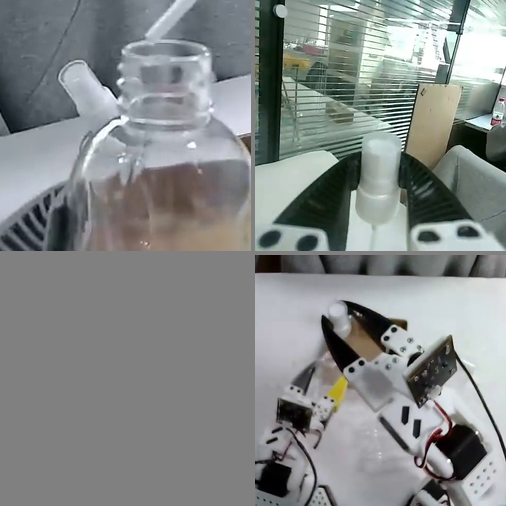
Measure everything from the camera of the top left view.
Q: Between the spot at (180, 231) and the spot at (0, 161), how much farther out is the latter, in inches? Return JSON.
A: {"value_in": 15}
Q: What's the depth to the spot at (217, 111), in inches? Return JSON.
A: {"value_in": 19}
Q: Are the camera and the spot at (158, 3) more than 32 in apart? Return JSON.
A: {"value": false}
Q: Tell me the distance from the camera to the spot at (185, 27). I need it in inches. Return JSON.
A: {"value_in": 20}
